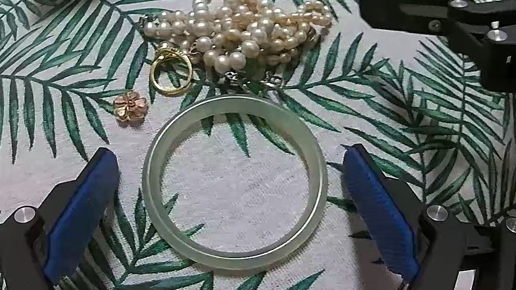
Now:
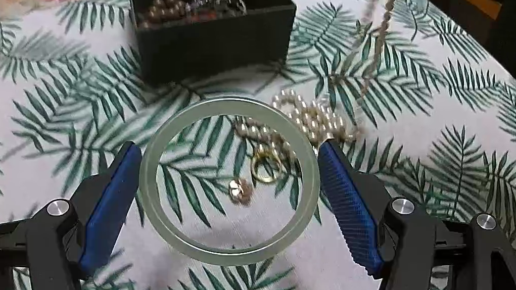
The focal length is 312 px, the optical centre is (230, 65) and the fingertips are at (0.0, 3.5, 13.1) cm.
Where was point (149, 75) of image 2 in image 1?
out of view
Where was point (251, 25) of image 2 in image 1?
out of view
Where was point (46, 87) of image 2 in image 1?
out of view
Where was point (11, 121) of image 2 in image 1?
out of view
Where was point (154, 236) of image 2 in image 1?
[22, 175]
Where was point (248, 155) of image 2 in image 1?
[148, 61]
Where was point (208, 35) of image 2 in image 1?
out of view
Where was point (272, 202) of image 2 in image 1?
[174, 121]
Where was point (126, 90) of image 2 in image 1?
[24, 7]
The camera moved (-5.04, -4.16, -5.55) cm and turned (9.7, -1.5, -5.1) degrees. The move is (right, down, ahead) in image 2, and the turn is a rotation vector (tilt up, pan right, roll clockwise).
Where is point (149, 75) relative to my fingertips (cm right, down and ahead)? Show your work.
Match in image 1: out of view, so can't triangulate
Estimated depth ≈ 24.0 cm
Right of the camera ≈ -6.4 cm
Down from the camera ≈ 0.7 cm
From the fingertips = (right, down, depth) − fingertips = (-6.4, 0.7, 24.0) − (0.0, 3.5, 13.1) = (-6.4, -2.8, 10.9) cm
Between the fingers? no
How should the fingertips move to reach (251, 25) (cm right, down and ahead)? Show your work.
Match in image 1: out of view, so can't triangulate
Estimated depth ≈ 24.0 cm
Right of the camera = (x − centre x) × depth ÷ focal length = (251 − 230) × 24.0 ÷ 312 = 1.6 cm
Down from the camera = (y − centre y) × depth ÷ focal length = (25 − 65) × 24.0 ÷ 312 = -3.1 cm
From the fingertips = (right, down, depth) − fingertips = (1.6, -3.1, 24.0) − (0.0, 3.5, 13.1) = (1.6, -6.6, 10.9) cm
Between the fingers? no
